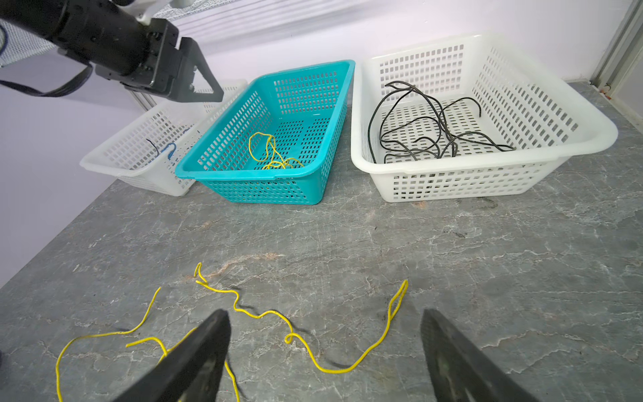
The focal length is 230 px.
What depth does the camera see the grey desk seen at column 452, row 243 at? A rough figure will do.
29 cm.

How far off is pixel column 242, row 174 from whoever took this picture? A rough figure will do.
32 cm.

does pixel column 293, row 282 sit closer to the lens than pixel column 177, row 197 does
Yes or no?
Yes.

